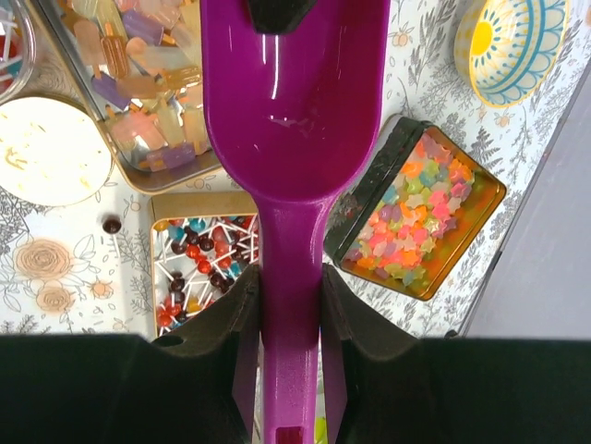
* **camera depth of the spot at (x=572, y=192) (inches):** 20
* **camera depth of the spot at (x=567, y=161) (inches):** 20
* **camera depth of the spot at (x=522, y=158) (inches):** 20
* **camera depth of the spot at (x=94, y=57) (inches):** 10
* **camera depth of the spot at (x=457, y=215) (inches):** 18
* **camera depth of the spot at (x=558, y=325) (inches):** 21
